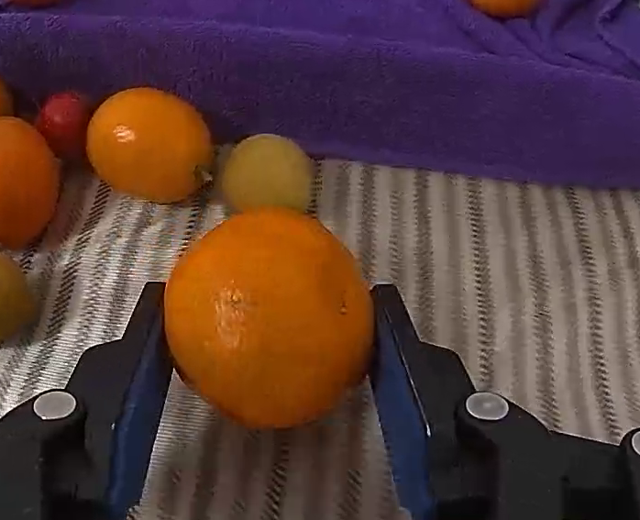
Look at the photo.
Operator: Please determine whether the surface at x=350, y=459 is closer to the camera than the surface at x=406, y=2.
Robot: Yes.
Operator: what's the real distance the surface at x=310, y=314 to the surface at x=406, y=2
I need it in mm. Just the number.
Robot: 152
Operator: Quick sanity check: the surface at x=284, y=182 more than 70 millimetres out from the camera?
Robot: Yes.
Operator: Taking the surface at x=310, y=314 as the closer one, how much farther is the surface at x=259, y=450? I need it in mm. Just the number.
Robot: 24
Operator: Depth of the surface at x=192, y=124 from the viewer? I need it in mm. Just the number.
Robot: 145
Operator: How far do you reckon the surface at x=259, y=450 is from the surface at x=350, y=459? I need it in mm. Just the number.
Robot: 20
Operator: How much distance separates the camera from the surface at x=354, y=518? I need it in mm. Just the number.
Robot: 115
